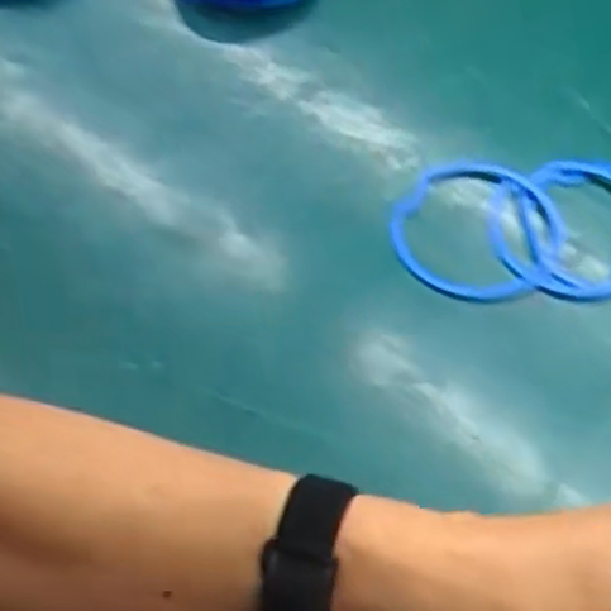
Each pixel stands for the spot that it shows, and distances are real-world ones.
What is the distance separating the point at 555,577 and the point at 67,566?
0.170m

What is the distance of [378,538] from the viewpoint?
0.303 meters

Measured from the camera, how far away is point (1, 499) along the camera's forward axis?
0.318 metres

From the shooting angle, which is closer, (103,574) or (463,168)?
(103,574)

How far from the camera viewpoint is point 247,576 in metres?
0.311

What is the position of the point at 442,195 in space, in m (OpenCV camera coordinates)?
(0.079, -0.062, 0.542)

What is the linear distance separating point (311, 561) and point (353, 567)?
1.4 cm

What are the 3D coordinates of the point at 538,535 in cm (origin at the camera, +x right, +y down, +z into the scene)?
(8.0, 7.9, 30.8)

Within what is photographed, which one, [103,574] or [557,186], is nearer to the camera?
[103,574]

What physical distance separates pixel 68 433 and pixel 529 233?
0.298 metres

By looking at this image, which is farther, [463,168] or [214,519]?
[463,168]

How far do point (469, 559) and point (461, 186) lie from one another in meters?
0.296

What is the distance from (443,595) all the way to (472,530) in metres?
0.026

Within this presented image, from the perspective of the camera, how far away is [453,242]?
52.9 centimetres

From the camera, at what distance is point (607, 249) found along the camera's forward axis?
0.517 meters

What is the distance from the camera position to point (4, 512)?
1.047 feet

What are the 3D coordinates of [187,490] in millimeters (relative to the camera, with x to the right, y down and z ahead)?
(-42, 66, 322)

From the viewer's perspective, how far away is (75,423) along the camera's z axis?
0.345m

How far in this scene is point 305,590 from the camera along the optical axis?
305 mm

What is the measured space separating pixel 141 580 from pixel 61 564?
2.9cm

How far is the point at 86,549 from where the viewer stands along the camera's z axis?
12.50 inches
